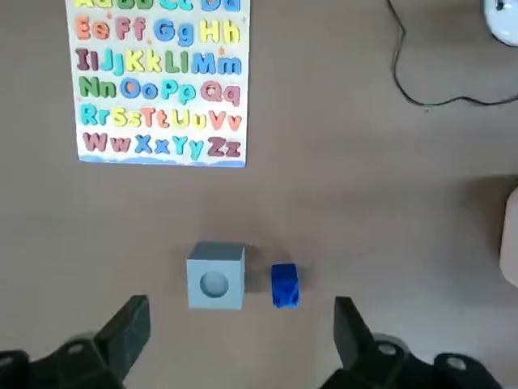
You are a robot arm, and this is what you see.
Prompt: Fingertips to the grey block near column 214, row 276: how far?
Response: 39.3 centimetres

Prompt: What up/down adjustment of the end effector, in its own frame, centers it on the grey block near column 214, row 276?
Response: 12.9 centimetres down

